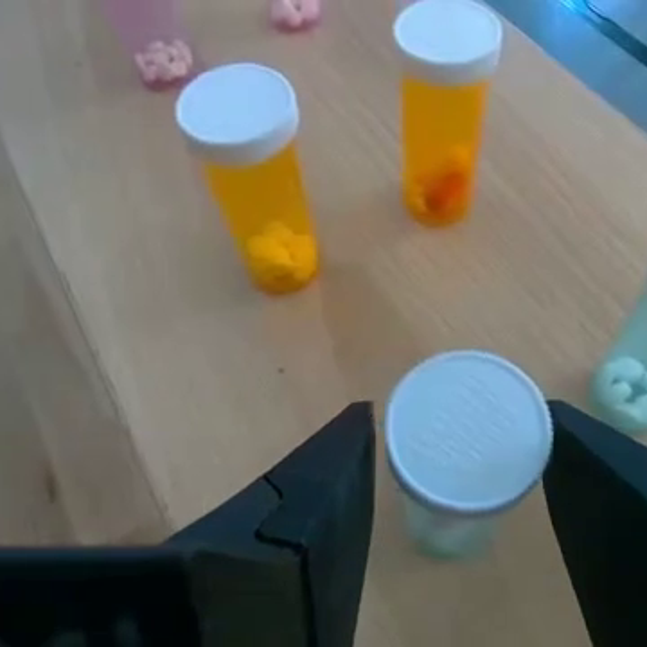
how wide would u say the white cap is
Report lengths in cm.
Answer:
2.6
